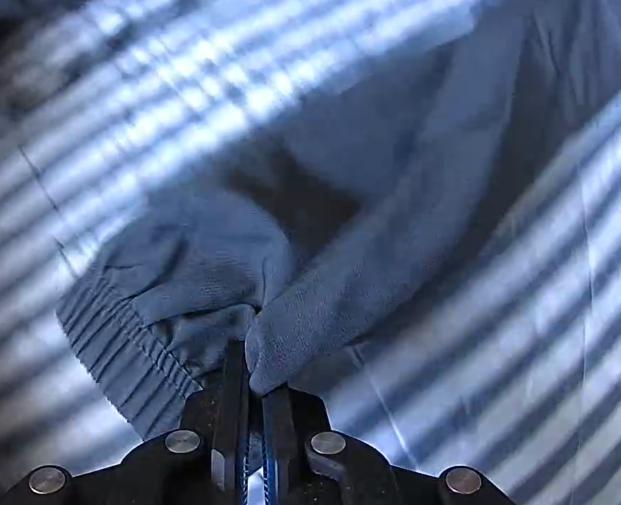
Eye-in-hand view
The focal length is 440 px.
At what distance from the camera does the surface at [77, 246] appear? Roughly 16.1 cm.
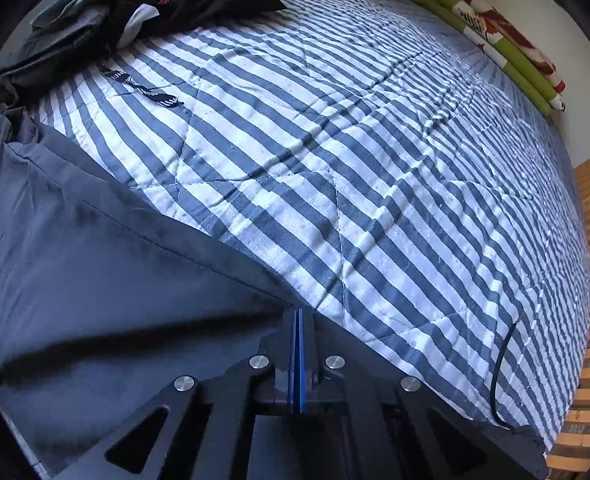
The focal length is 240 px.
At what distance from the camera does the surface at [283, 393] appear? Roughly 5.9 cm.
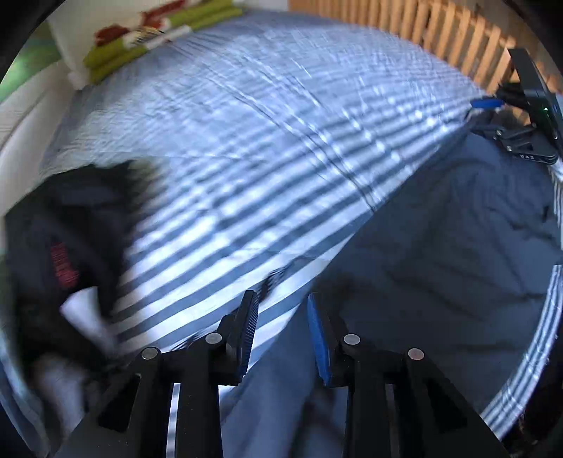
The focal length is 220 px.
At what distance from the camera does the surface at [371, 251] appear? Roughly 17.2 cm.
